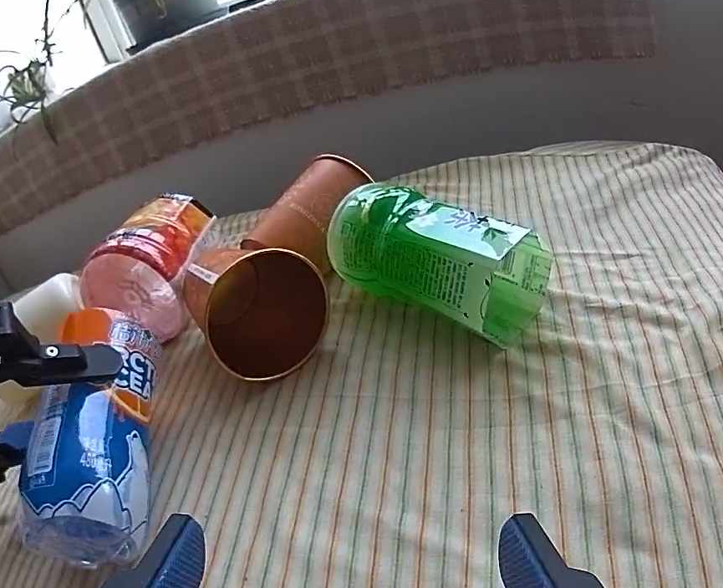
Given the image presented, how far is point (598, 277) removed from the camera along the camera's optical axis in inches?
10.94

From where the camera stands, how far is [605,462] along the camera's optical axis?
186 millimetres

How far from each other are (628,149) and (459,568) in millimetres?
375

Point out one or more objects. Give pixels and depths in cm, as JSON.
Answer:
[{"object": "green cup", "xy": [438, 258], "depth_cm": 25.0}, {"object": "striped tablecloth", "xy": [530, 458], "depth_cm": 20.1}]

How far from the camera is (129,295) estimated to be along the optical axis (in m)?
0.330

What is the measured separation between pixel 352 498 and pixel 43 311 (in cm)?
27.3

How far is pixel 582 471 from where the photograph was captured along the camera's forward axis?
7.33 inches

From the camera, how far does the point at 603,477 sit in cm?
18.1

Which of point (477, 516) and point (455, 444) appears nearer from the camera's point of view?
point (477, 516)

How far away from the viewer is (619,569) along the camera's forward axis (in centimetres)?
14.8

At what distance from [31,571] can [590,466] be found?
0.955 feet

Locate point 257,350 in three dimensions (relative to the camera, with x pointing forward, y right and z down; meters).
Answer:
(0.299, -0.062, 0.033)

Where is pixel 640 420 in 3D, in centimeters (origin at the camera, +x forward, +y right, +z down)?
(19.6, 12.2, 5.0)

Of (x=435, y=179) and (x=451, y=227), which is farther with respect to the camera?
(x=435, y=179)

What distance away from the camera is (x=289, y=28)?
19.24 inches

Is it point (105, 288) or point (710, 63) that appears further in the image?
point (710, 63)

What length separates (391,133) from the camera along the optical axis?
0.548 meters

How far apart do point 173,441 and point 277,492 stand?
0.083 metres
